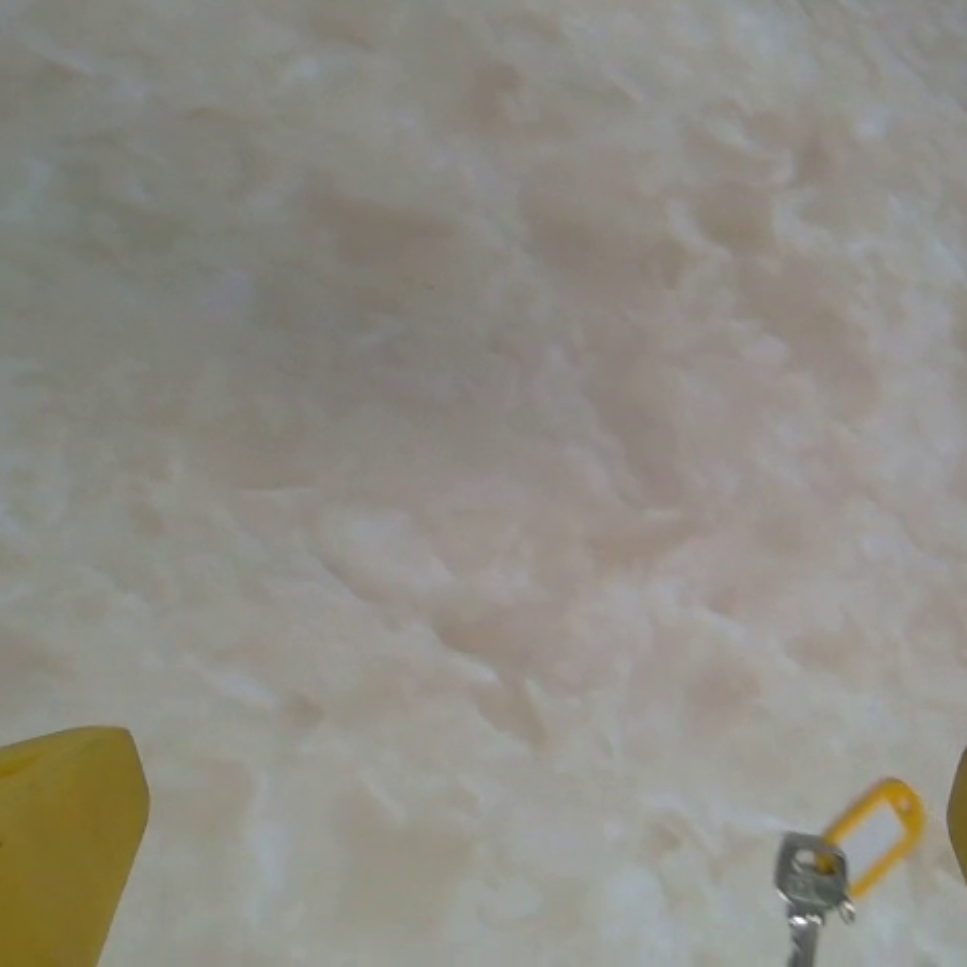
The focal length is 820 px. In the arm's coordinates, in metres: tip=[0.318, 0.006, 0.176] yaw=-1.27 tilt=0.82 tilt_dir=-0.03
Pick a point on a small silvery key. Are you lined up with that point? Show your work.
Small silvery key: pixel (810, 864)
Where the gripper would land if lowered straight down: (366, 752)
Offset right in the picture ≈ 0.150 m
Offset up in the picture ≈ -0.036 m
Picture right, in the arm's axes = (cos(yaw), sin(yaw)) = (cos(-1.27), sin(-1.27)) = (0.296, -0.955)
Picture up, in the arm's axes = (-sin(yaw), cos(yaw)) = (0.955, 0.296)
Move = offset right × picture right + offset up × picture up = 0.150 × (0.296, -0.955) + (-0.036) × (0.955, 0.296) = (0.010, -0.154) m
New position = tip + move = (0.318, 0.006) + (0.010, -0.154) = (0.328, -0.148) m
Length of the move = √(0.010² + (-0.154)²) = 0.154 m
Lined up (within 0.02 m)? 0.154 ≥ 0.02, so no
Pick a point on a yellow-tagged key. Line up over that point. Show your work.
Yellow-tagged key: pixel (879, 827)
Where the gripper would land if lowered straight down: (366, 752)
Offset right in the picture ≈ 0.180 m
Offset up in the picture ≈ -0.025 m
Picture right, in the arm's axes = (cos(yaw), sin(yaw)) = (cos(-1.27), sin(-1.27)) = (0.296, -0.955)
Picture up, in the arm's axes = (-sin(yaw), cos(yaw)) = (0.955, 0.296)
Move = offset right × picture right + offset up × picture up = 0.180 × (0.296, -0.955) + (-0.025) × (0.955, 0.296) = (0.029, -0.179) m
New position = tip + move = (0.318, 0.006) + (0.029, -0.179) = (0.347, -0.173) m
Length of the move = √(0.029² + (-0.179)²) = 0.181 m
Already lined up (within 0.02 m)? 0.181 ≥ 0.02, so no
